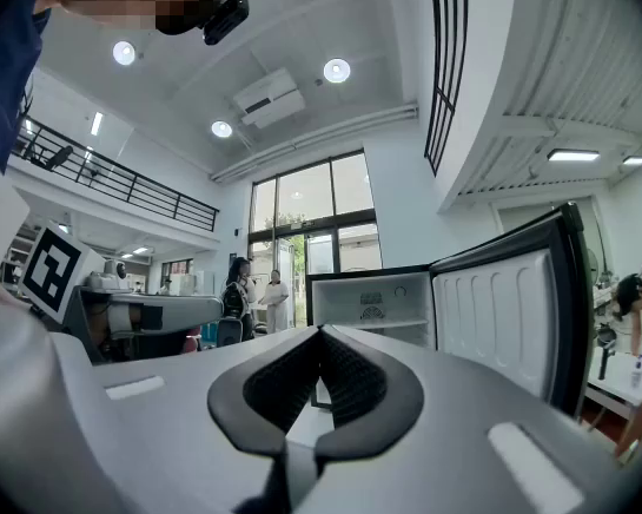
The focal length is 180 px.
Q: quick check: pixel (454, 205) or pixel (357, 219) closer to cam?
A: pixel (454, 205)
Q: Is the distance from the camera to pixel (402, 252) greater than the distance to pixel (300, 216)? True or false?
A: false
Q: distance from camera to pixel (388, 198)? Round it. Say it as you would aloud.
A: three hundred thirty-five centimetres
Q: Depth of pixel (333, 123) from the viewer? Round it. Say it as you would aloud.
A: three hundred fifty-six centimetres
Q: Give an estimate of the distance between pixel (357, 219) and pixel (402, 252). Round it. Say it as you would aloud.
A: one hundred twenty-four centimetres
Q: Length of the straight line joining pixel (333, 123) and pixel (454, 205)? Round it. Say it as you would aloud.
A: three hundred twenty-five centimetres
Q: In three-dimensional space, how far apart are pixel (300, 216) and pixel (388, 198)? Round it. Say it as you would aloud.
A: two hundred seventeen centimetres
Q: From where this photo was taken, how far away is pixel (282, 248)? Round it. Say it as you would aloud.
A: four hundred fifty-four centimetres
